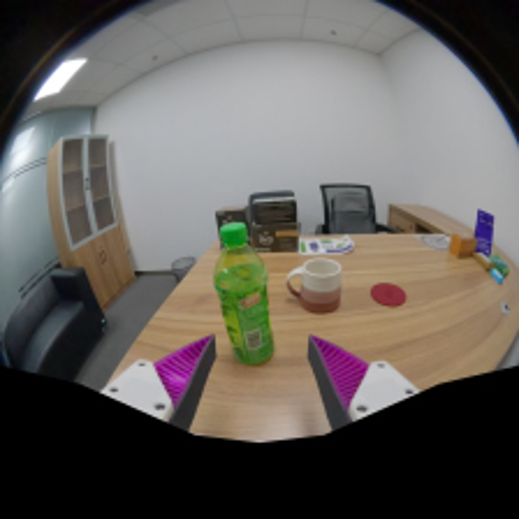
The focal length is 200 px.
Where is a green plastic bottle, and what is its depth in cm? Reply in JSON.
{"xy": [244, 297], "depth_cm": 21.2}
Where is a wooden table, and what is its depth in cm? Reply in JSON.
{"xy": [418, 325], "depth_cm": 26.7}
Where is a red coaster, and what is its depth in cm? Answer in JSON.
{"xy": [390, 295], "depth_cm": 36.2}
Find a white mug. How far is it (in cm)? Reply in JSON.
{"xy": [316, 283], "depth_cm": 33.4}
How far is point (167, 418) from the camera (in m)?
0.051
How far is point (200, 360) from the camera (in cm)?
10.5
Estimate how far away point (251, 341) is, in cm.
24.1
